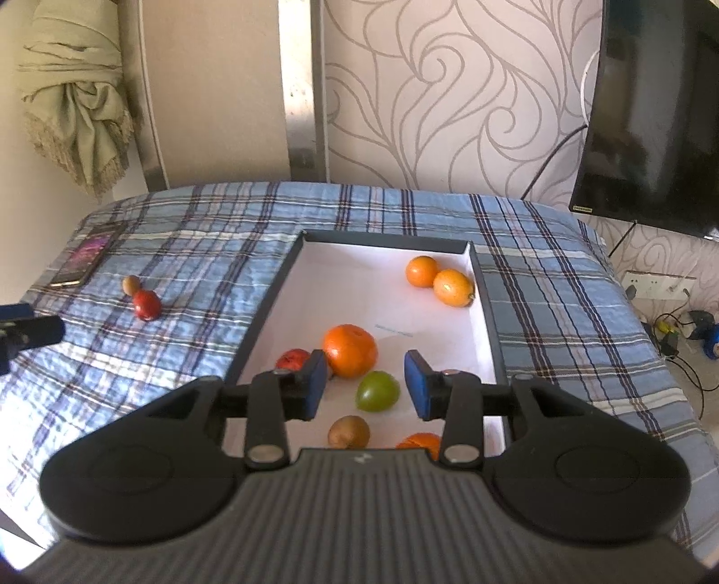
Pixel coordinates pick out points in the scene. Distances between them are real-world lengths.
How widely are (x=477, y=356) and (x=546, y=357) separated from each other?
0.07 m

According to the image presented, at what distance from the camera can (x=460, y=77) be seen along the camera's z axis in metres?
0.47

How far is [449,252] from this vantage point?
32.8 centimetres

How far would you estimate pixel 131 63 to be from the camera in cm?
41.7

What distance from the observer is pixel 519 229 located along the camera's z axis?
1.341ft

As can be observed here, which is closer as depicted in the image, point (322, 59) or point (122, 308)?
point (122, 308)

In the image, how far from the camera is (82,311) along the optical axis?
0.941 ft

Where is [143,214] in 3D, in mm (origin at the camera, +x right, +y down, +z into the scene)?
(-366, -102, 456)

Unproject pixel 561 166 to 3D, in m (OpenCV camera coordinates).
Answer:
(0.381, -0.212, 0.540)

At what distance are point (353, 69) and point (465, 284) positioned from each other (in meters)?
0.42

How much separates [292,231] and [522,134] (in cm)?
44.0

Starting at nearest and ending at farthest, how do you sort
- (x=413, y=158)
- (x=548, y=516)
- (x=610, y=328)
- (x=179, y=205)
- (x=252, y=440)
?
(x=548, y=516) → (x=252, y=440) → (x=610, y=328) → (x=179, y=205) → (x=413, y=158)

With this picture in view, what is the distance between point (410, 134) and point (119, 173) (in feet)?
1.85

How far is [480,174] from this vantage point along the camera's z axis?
0.58m

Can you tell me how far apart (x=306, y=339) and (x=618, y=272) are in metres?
0.79

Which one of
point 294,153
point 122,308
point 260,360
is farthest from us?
point 294,153

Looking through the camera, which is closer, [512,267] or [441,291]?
[441,291]

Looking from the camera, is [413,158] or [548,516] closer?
[548,516]

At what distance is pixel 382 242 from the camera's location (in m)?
0.33

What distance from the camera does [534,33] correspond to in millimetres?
399

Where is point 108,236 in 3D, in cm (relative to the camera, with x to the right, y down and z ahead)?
(-40.1, -6.1, 40.6)

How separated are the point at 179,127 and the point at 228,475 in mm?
654

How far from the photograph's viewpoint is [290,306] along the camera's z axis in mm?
287
